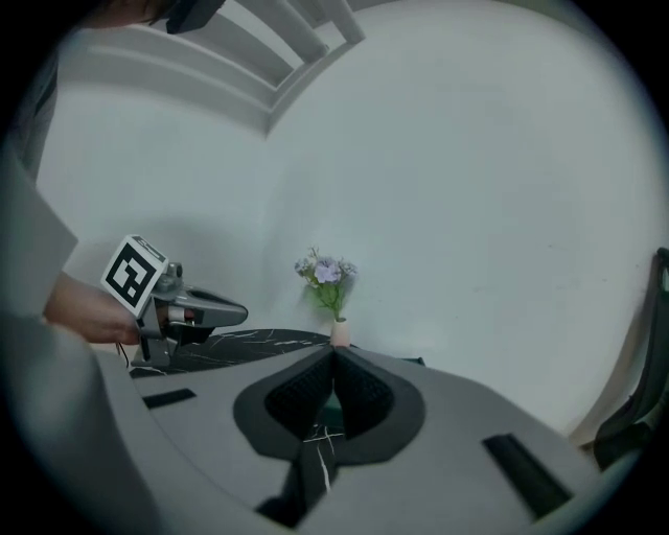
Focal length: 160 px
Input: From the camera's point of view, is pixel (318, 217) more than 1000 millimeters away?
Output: no
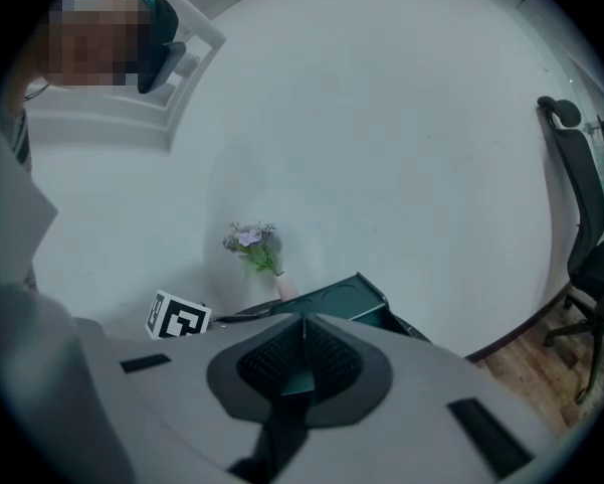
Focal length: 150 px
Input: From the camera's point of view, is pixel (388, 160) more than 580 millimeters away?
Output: no
